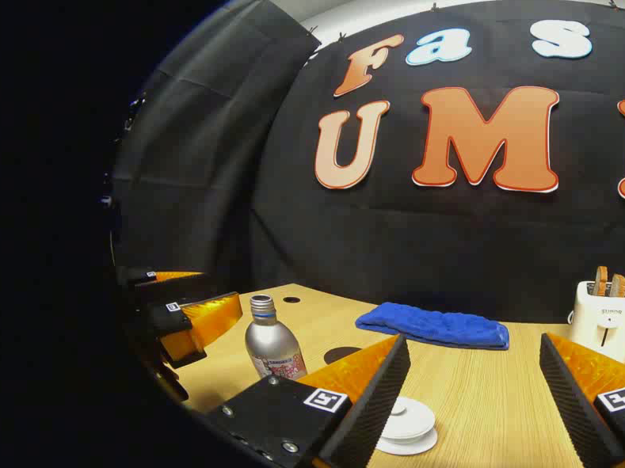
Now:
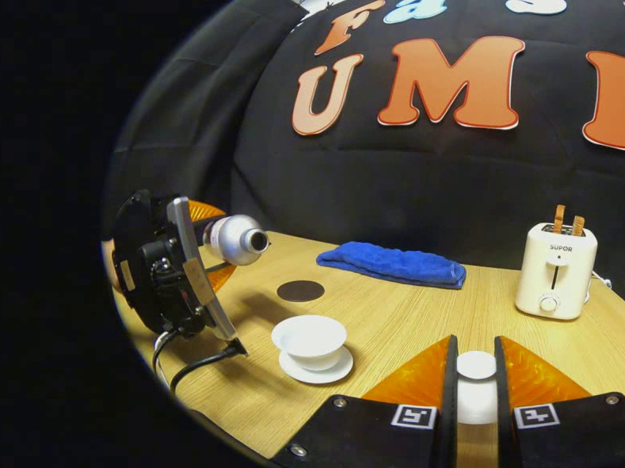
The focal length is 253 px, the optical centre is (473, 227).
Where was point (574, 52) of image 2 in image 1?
[606, 102]
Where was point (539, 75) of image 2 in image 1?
[574, 130]
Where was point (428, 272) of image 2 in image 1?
[475, 335]
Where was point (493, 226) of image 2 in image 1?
[530, 284]
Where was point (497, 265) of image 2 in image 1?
[532, 320]
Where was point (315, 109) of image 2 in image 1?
[341, 161]
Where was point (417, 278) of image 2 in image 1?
[466, 342]
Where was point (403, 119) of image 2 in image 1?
[440, 180]
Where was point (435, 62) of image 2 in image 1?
[469, 117]
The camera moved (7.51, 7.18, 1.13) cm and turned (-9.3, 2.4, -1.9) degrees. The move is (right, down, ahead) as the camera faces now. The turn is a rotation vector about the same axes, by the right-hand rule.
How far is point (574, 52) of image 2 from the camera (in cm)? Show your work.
In image 1: (606, 102)
Lens distortion: too large to triangulate
Estimated depth: about 46.0 cm
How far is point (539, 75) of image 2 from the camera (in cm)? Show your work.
In image 1: (574, 130)
Lens distortion: too large to triangulate
Estimated depth: about 49.3 cm
